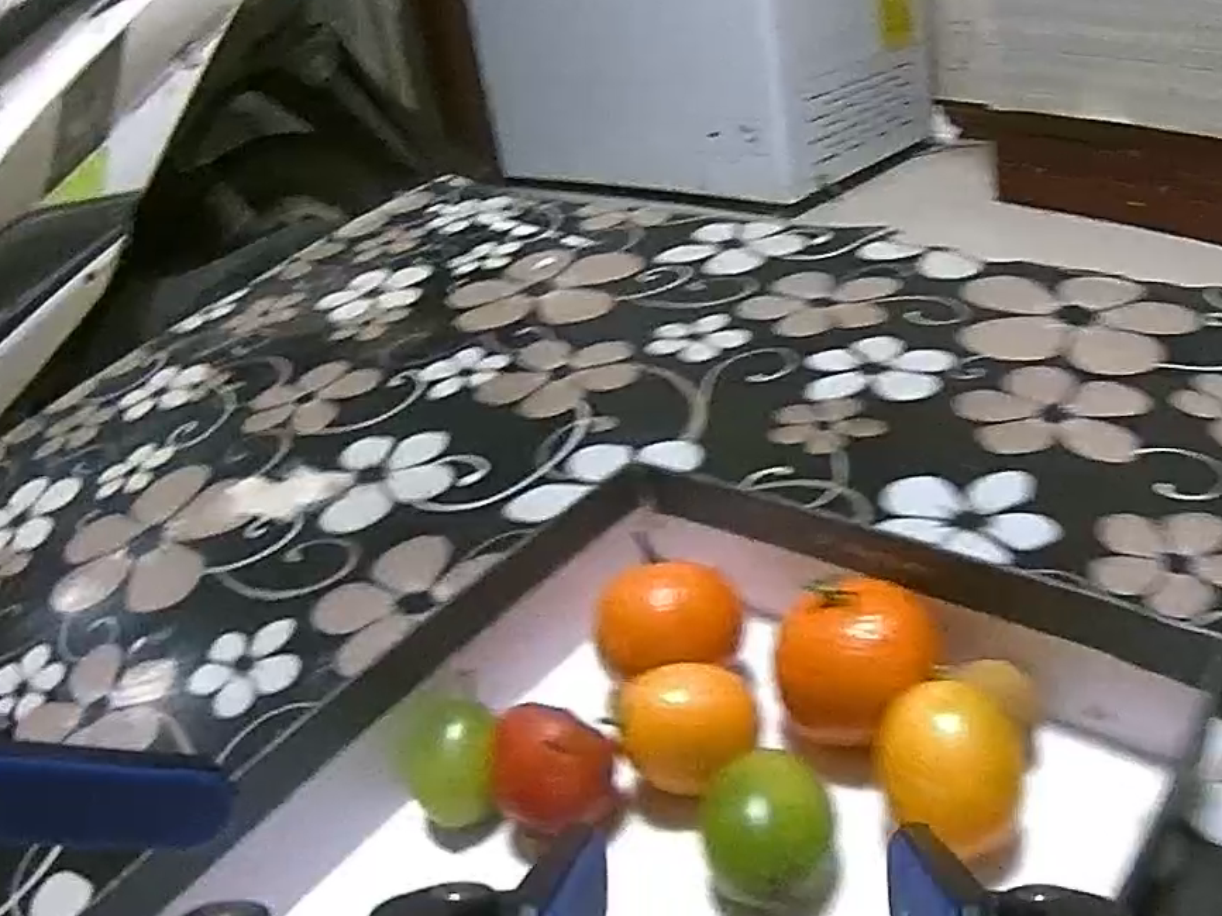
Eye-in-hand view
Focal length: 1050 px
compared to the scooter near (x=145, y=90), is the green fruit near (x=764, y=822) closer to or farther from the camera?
Closer.

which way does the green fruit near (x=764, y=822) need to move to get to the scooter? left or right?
Left.

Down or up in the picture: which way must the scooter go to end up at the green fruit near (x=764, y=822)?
Down.

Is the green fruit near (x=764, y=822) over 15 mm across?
Yep.

